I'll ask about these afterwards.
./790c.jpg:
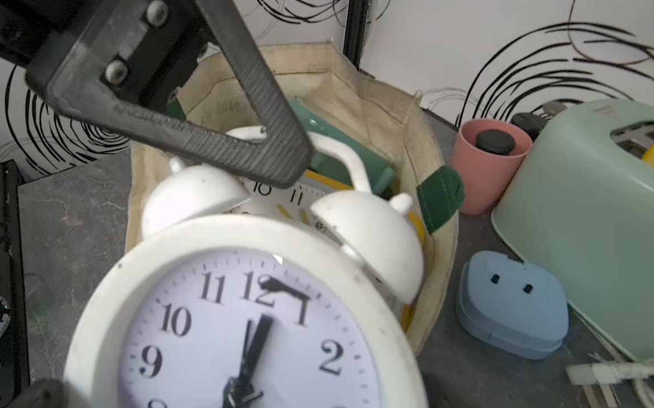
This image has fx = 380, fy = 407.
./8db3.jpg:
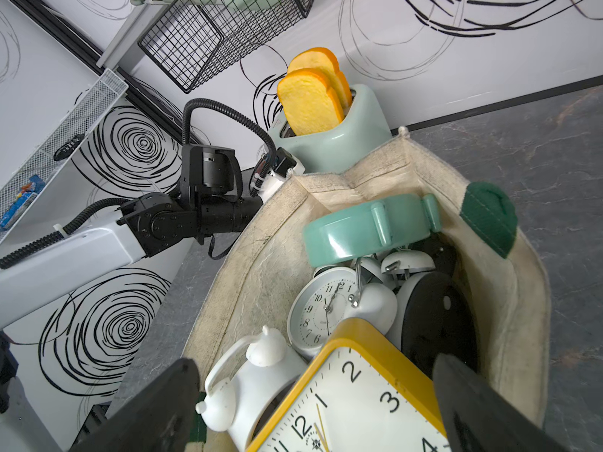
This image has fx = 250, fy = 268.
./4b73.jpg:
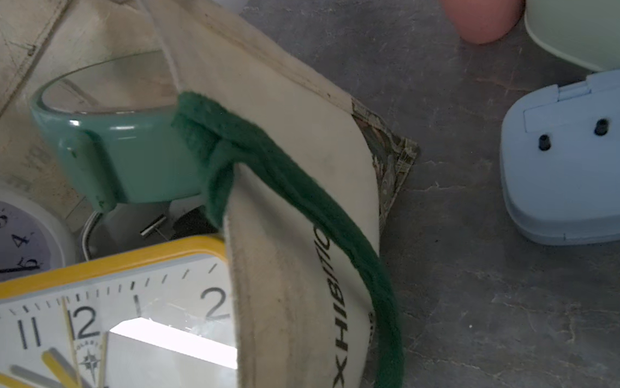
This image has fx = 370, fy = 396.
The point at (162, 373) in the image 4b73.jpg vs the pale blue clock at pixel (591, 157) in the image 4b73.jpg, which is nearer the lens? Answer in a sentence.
The point at (162, 373) in the image 4b73.jpg is nearer.

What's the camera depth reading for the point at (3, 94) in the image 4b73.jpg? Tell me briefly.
26.4 cm from the camera.

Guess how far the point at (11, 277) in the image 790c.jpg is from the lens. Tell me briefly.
Depth: 39.8 cm.

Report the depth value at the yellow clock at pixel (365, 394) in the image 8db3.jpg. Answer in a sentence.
It's about 15.3 cm away.

